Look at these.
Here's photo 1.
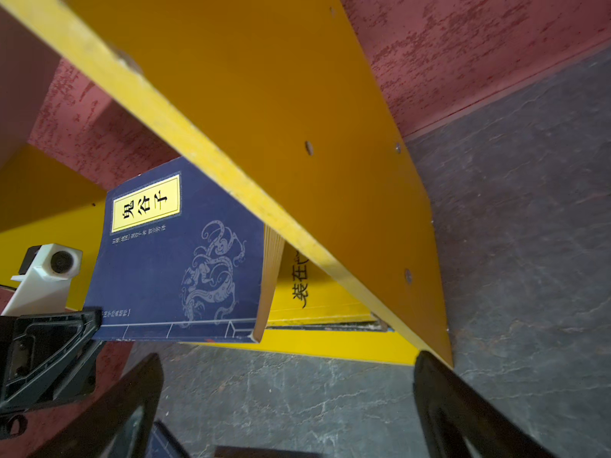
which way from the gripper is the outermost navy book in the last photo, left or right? left
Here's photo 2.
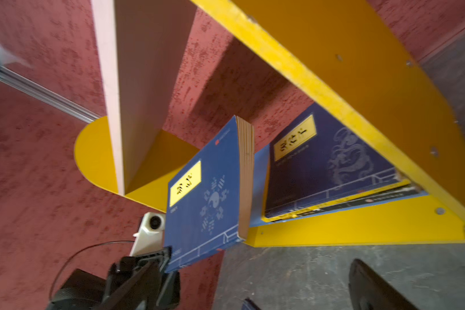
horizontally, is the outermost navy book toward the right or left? right
